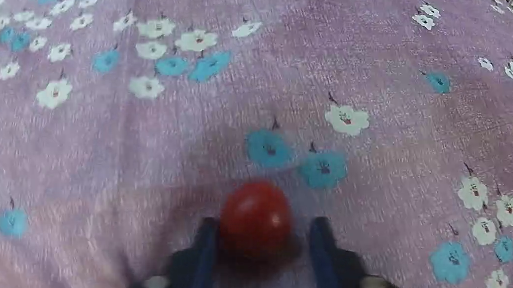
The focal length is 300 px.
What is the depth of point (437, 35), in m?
0.23
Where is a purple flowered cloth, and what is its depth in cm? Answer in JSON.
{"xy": [79, 102], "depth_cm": 15.6}
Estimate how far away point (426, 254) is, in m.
0.13
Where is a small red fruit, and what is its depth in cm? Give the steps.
Position in the image: (255, 215)
Opposite edges: (255, 181), (255, 259)
Size in pixels = 259 − 181 = 78 px
Actual size ≈ 3.1 cm
Distance from the camera = focal length × actual size / size in pixels = 300 × 3.1 / 78 = 11.9 cm
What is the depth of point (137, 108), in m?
0.16
